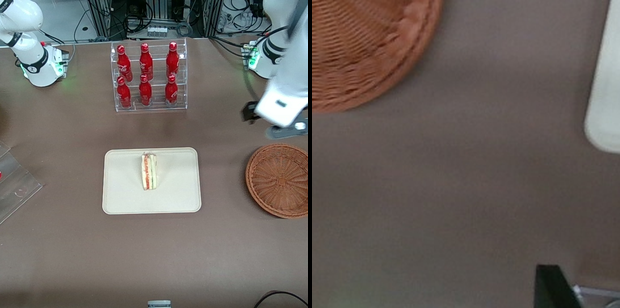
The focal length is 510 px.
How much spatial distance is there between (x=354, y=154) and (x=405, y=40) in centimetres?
16.8

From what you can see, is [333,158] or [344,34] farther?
[333,158]

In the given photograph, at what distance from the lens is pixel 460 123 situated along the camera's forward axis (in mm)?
589

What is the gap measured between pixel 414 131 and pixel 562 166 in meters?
0.18

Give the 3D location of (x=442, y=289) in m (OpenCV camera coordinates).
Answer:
(-0.032, 0.174, 0.679)

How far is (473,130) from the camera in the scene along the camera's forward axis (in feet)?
1.94

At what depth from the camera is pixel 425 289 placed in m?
0.68

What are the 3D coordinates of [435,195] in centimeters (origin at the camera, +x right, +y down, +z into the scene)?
(-3.8, 5.0, 62.7)

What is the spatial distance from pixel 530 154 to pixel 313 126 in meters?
0.26

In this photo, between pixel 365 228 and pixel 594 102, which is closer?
pixel 594 102

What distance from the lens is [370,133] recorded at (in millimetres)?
599

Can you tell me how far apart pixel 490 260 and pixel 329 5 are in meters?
0.36

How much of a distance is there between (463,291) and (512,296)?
0.06 meters

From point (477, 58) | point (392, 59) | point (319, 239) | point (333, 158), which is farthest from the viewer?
point (319, 239)

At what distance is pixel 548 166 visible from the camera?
23.81 inches

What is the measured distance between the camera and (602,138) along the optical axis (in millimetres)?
582

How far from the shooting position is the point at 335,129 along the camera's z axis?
0.60 m

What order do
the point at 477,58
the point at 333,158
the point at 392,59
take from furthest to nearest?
the point at 333,158 → the point at 477,58 → the point at 392,59

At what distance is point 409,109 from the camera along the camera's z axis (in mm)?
585

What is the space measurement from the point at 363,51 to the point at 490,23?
0.467 ft

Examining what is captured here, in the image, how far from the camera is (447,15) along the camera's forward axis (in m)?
0.54

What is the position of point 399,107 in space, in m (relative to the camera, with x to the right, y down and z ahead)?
(-0.078, -0.054, 0.585)

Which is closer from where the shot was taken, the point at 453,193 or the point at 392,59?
the point at 392,59
